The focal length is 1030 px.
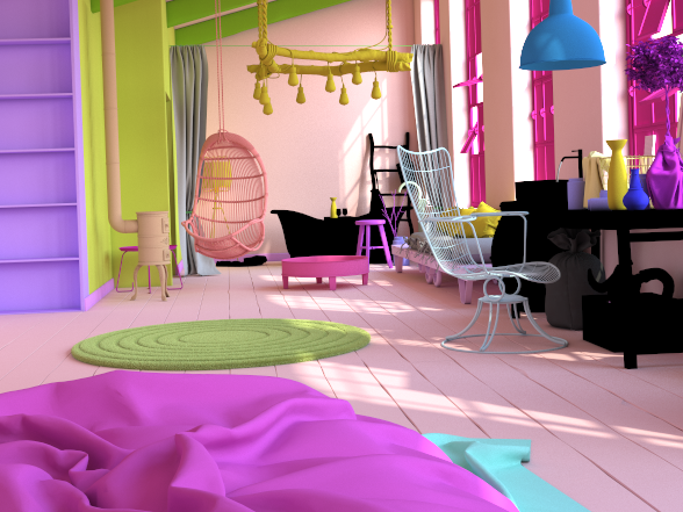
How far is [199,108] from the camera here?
12264 mm

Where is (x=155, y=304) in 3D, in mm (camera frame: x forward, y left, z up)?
(9206, 1671, -436)

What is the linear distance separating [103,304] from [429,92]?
17.0 feet

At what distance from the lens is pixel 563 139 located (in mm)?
8290

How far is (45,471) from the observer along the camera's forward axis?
2.17 m

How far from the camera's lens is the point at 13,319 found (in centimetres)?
837

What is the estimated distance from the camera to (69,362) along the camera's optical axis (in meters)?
6.11

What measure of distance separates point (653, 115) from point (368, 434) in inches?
199

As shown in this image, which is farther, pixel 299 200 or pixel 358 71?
pixel 299 200

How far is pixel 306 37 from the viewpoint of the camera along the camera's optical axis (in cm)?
1429

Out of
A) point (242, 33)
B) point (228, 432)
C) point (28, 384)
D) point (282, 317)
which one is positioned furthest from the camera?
point (242, 33)

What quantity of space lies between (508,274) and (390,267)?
6.35 m

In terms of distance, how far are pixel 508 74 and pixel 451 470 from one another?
7.82 m

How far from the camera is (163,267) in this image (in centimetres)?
953

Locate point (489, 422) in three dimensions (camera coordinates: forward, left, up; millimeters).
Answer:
(4279, -607, -680)

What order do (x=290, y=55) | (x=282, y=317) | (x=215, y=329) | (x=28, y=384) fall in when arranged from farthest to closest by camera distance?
(x=290, y=55) > (x=282, y=317) > (x=215, y=329) > (x=28, y=384)

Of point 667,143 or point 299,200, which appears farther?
point 299,200

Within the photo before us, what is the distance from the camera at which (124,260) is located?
36.0 ft

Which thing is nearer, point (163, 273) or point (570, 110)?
point (570, 110)

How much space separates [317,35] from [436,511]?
42.1ft

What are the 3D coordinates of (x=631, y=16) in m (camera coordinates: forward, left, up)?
(7.34, -2.06, 1.71)

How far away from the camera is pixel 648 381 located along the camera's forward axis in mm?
5046

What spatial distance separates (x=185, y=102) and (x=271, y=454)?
10329 mm
